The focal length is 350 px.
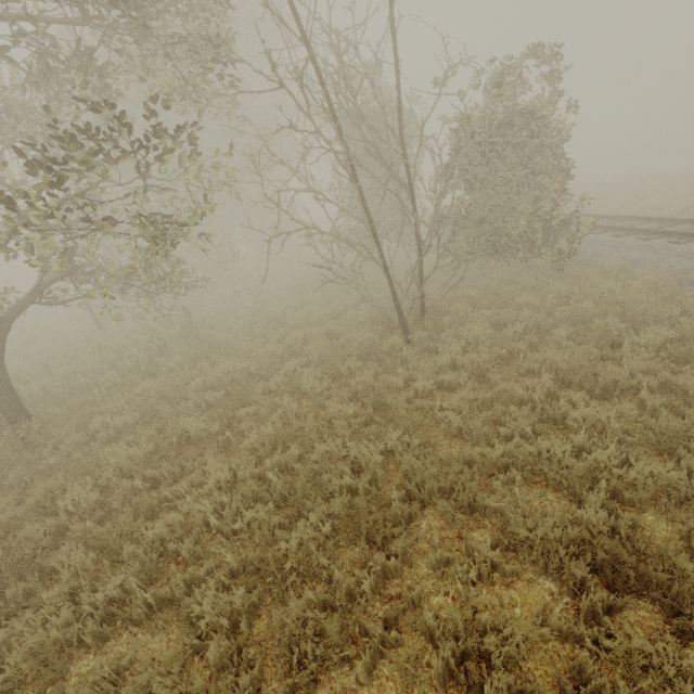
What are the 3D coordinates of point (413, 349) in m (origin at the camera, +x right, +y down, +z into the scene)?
(1.54, 0.06, 8.02)

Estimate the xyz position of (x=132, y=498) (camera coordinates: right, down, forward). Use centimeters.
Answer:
(-303, 214, 491)

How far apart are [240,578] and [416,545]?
195 cm

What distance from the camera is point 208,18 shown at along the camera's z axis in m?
6.92

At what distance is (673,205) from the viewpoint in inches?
633

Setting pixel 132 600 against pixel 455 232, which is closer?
pixel 132 600

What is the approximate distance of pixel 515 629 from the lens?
106 inches

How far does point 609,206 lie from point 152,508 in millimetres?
23915

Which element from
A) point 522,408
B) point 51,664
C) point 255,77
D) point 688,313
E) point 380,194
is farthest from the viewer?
point 255,77

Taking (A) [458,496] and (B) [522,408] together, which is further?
(B) [522,408]

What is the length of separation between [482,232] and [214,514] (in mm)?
9755

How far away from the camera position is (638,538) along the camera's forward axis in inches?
125

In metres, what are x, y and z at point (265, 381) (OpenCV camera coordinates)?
(-1.97, 0.82, 8.37)

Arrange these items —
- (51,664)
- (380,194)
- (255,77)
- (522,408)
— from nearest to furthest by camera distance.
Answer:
1. (51,664)
2. (522,408)
3. (380,194)
4. (255,77)

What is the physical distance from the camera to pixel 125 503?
5008 millimetres

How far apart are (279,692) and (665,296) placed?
1018 centimetres

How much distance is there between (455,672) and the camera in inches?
109

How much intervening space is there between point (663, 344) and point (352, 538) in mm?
6374

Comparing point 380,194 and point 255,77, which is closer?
point 380,194

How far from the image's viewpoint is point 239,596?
3449mm

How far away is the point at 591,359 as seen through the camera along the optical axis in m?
5.93

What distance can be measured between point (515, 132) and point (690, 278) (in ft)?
17.7

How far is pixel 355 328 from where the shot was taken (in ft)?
29.8
